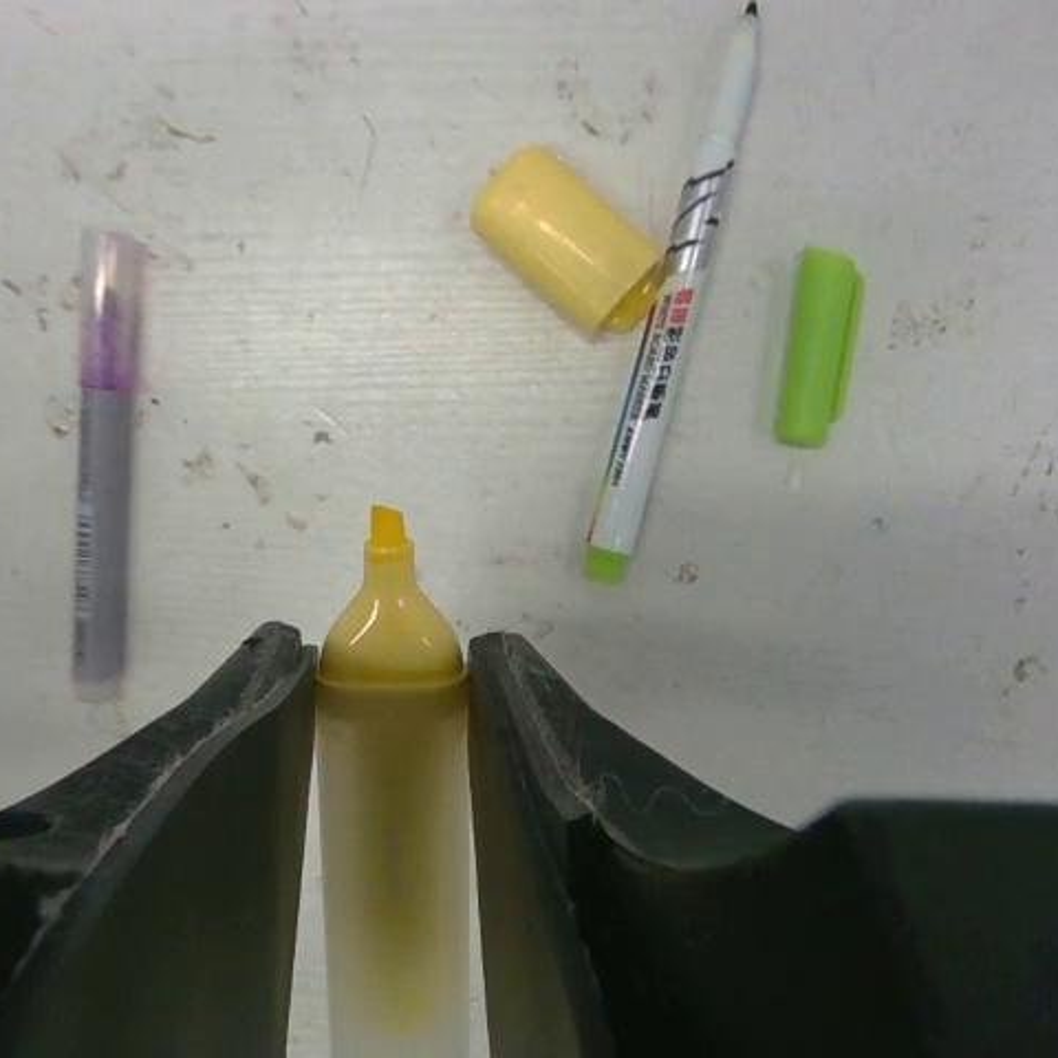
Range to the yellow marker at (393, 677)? Around 5.5 in.
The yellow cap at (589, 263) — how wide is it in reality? Around 0.9 in.
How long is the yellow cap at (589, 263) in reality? Around 1.8 in.
